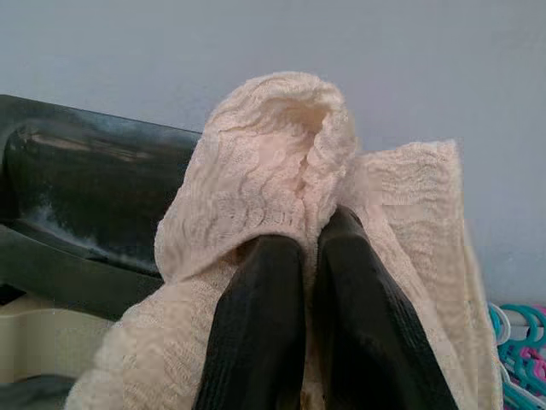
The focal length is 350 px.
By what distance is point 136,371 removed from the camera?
6.7cm

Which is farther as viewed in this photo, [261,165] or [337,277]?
[261,165]

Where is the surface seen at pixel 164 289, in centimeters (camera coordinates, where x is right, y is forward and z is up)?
(-2.9, 9.0, -2.3)

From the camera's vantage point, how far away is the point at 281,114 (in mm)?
94

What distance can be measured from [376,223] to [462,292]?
3.3 centimetres

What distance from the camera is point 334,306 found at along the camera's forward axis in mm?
63

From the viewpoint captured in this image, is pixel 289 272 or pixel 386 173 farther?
pixel 386 173

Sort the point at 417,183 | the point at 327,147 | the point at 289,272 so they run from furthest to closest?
the point at 417,183 → the point at 327,147 → the point at 289,272

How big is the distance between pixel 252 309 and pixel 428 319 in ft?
0.186

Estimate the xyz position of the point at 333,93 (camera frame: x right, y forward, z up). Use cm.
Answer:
(1.6, 9.0, 2.8)

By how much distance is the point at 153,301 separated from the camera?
0.085 metres

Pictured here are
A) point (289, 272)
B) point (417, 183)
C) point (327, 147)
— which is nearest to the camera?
point (289, 272)

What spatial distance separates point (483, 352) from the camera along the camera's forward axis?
0.328 ft

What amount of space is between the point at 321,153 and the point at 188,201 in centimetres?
4.2

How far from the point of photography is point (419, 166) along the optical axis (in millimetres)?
114

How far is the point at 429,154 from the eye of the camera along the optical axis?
11.4cm

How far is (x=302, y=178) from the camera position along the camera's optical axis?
0.286 feet

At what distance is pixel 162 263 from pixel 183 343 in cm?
3.6

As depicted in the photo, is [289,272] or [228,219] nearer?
[289,272]

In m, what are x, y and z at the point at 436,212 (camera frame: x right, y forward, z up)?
(0.051, 0.109, -0.004)

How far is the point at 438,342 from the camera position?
90 millimetres

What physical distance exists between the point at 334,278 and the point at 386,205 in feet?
0.176

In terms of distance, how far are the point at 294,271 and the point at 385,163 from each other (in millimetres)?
63
